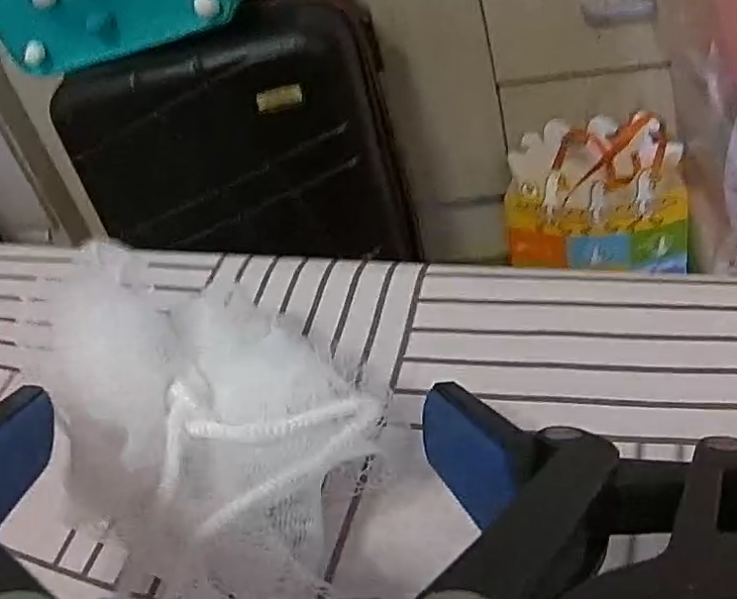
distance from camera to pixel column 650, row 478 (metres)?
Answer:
0.091 m
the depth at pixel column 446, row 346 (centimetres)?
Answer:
20.1 cm
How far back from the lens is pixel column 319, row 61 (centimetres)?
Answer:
71.8 cm
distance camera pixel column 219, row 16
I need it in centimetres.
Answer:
70.5 cm
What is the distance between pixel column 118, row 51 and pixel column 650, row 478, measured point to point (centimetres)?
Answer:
78.1 cm
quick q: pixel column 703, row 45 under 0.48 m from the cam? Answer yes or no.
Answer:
no
